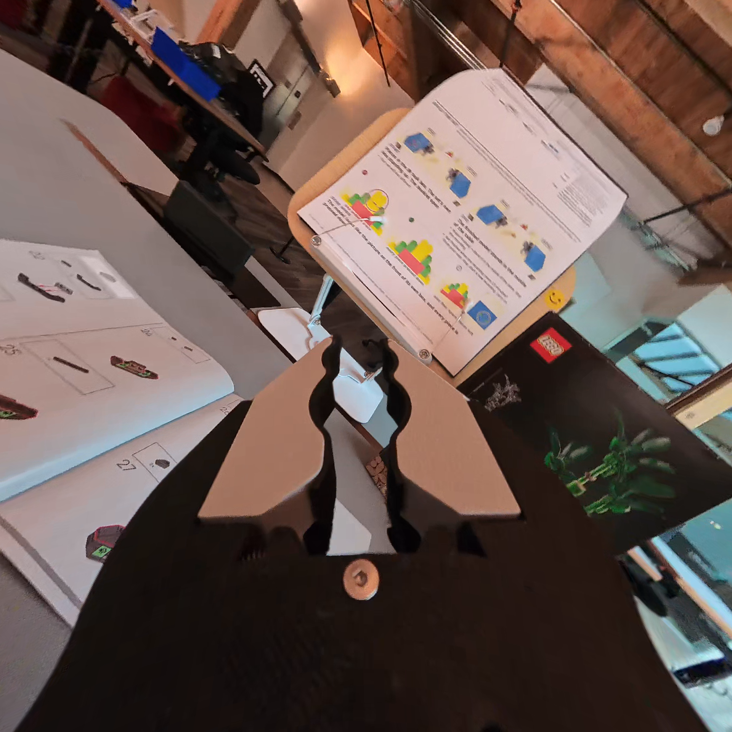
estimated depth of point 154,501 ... 66 millimeters
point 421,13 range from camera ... 3515 millimeters
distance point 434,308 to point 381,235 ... 115 millimeters
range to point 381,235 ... 389 millimeters
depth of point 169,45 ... 1564 millimeters
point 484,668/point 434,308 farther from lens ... point 434,308
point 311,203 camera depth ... 386 millimeters
